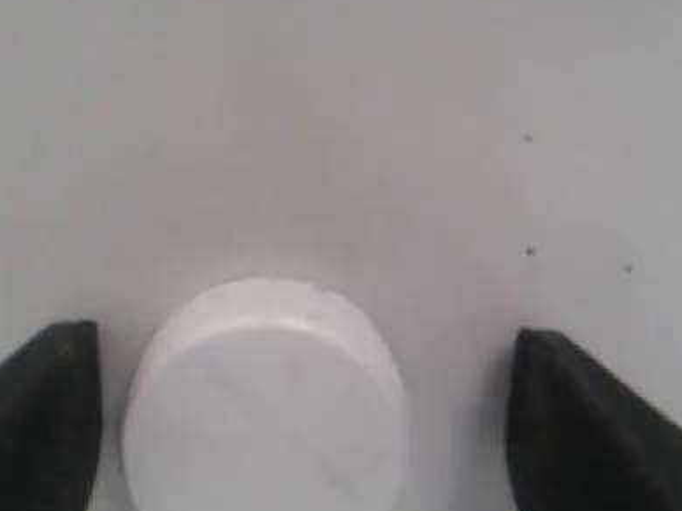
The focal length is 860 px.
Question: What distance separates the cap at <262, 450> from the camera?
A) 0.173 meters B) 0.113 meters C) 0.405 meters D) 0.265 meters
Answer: B

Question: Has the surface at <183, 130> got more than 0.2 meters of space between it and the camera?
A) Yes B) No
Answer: B

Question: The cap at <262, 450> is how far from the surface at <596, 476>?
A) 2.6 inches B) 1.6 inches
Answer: B

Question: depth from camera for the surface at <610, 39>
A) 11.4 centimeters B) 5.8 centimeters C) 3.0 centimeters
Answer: A

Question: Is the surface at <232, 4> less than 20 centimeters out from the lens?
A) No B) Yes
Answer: B

